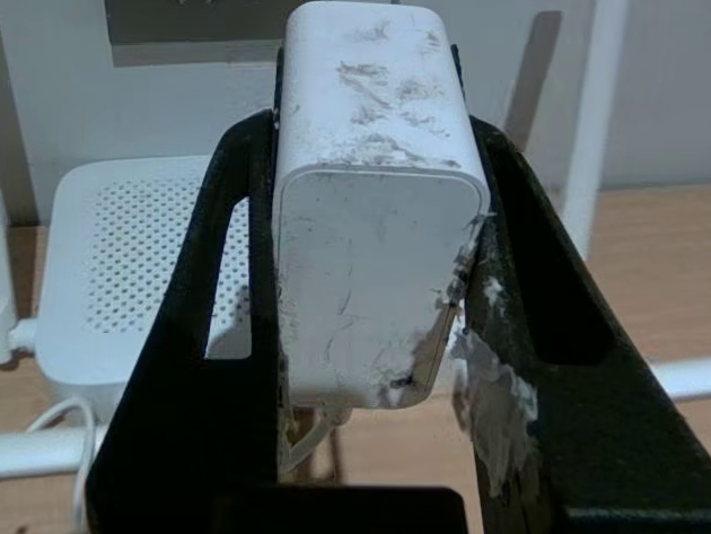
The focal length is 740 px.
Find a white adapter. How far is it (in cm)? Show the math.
Location: (380, 191)
Edge pixels: (274, 202), (486, 207)
Size in pixels = √((486 − 274)² + (207 − 202)²) = 212 px
Real size ≈ 2.8 cm
Distance = focal length × real size / size in pixels = 740 × 2.8 / 212 = 9.8 cm
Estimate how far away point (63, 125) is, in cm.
32.1
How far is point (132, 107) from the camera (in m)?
0.322
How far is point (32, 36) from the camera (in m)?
0.290
